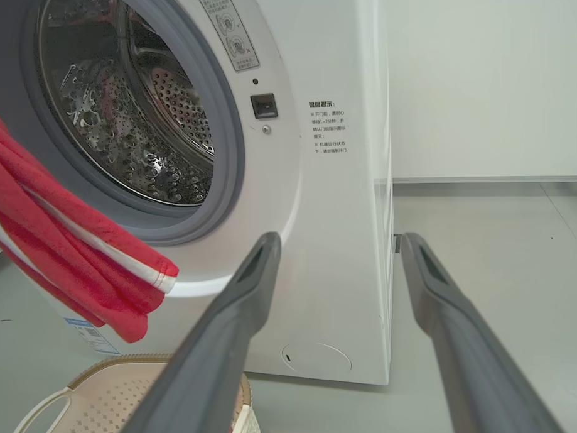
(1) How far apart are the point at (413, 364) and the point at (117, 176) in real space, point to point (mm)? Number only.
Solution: 562
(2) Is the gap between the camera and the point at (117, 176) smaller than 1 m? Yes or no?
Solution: yes
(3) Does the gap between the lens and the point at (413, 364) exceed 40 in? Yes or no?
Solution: no
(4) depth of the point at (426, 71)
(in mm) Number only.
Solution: 714
